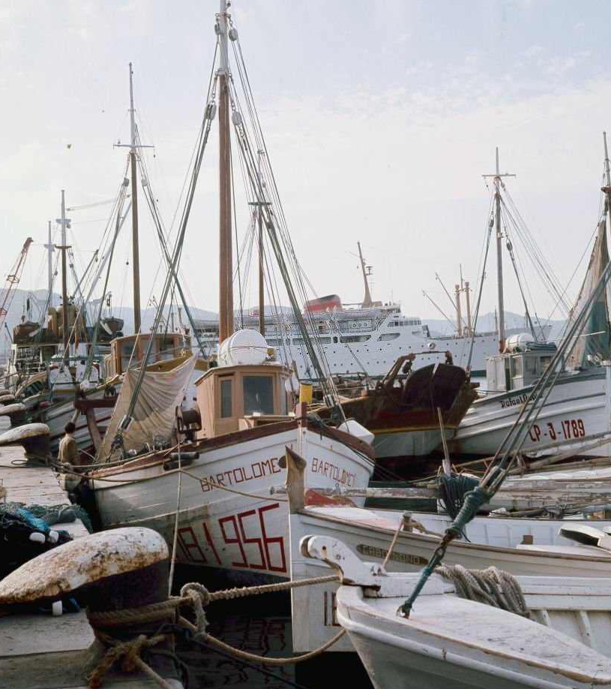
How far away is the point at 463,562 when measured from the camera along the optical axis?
6.50m

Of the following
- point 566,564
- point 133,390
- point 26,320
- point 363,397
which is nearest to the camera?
point 566,564

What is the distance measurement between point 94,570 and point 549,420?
20.4 m

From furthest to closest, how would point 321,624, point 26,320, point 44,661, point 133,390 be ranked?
1. point 26,320
2. point 133,390
3. point 321,624
4. point 44,661

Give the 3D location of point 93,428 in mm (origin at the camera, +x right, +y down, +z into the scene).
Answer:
(-4822, 1917, 16848)

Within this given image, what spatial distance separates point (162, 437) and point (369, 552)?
572 cm

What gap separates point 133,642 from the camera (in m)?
4.20

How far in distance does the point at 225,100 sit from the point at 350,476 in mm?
8650

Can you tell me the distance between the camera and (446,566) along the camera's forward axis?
16.7 feet

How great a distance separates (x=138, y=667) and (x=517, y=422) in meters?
4.05

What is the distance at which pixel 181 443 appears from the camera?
36.5ft

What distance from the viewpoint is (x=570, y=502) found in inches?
387

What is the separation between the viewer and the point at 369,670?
453 cm

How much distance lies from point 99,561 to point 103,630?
49 cm

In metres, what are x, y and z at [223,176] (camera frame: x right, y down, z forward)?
(-1.71, -3.50, 15.32)

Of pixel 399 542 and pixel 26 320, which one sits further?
pixel 26 320

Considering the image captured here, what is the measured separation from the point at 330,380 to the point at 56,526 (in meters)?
7.84

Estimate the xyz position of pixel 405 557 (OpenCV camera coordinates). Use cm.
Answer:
(93, 197, 685)

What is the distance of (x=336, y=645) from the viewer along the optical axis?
7.72 m

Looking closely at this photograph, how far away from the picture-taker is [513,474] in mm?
14493

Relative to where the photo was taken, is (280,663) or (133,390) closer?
(280,663)

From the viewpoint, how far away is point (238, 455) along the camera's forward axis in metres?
10.5
